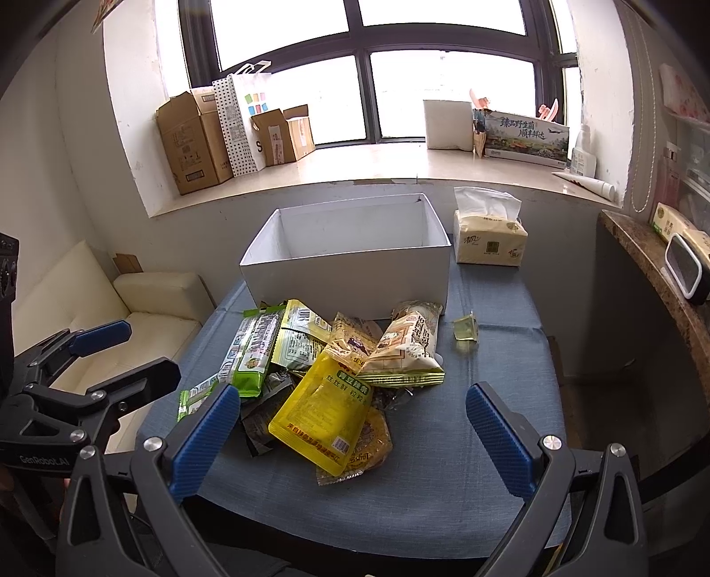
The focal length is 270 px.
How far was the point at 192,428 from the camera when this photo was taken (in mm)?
74

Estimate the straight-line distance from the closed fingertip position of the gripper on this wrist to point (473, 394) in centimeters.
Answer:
5.7

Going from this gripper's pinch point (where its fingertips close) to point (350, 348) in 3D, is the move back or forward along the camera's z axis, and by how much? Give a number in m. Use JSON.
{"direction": "forward", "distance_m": 0.144}

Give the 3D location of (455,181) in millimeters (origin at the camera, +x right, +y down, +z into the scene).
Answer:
(224, -267, 506)

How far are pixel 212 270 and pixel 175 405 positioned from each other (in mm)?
637

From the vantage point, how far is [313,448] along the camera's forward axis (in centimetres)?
22.7

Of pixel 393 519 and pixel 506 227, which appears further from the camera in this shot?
pixel 506 227

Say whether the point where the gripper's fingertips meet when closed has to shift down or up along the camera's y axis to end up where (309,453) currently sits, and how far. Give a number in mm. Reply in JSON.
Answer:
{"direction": "down", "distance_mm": 98}

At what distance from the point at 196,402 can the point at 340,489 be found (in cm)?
21.2

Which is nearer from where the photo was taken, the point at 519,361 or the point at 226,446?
the point at 226,446

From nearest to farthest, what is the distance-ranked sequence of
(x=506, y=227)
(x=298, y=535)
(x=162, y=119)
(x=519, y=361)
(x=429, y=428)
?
(x=298, y=535)
(x=429, y=428)
(x=519, y=361)
(x=506, y=227)
(x=162, y=119)

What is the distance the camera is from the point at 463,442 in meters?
0.25

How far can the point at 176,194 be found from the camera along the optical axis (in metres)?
0.87

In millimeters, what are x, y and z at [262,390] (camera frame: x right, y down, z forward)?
(-99, 93, 285)

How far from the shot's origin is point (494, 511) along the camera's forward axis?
18.6cm

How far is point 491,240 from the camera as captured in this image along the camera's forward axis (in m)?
0.44

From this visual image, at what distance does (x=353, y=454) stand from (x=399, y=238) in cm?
41.3

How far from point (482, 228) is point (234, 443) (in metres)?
0.51

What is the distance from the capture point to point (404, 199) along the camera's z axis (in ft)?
1.57

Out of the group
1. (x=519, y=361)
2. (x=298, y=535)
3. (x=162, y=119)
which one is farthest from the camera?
(x=162, y=119)

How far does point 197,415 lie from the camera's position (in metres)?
0.08

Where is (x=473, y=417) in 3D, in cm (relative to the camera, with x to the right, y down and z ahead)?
(5.2, 4.6, 10.0)

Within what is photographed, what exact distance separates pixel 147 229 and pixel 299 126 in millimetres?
697

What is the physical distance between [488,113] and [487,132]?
6.3 cm

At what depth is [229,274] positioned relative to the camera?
0.86 m

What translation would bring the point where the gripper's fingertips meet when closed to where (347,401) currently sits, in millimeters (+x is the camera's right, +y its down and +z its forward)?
(-4, 57, 133)

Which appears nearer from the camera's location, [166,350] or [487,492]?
[487,492]
